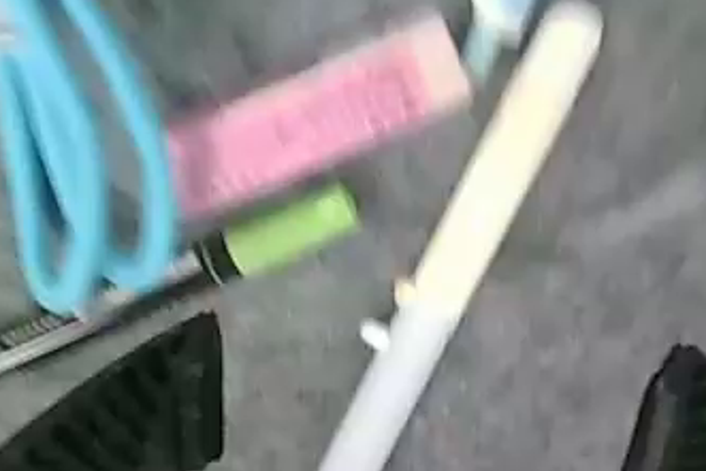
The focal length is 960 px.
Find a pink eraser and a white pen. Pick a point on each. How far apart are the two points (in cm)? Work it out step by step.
Pink eraser: at (295, 128), depth: about 17.6 cm
White pen: at (504, 167), depth: about 18.5 cm
Gap in the image plane: about 4.1 cm
Depth gap = 18.5 - 17.6 = 0.9 cm
Distance = sqrt(gap in the image plane^2 + depth gap^2) = sqrt(4.1^2 + 0.9^2) = 4.2 cm
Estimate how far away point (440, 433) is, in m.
0.213
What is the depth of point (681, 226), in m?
0.193
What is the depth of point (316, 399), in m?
0.211
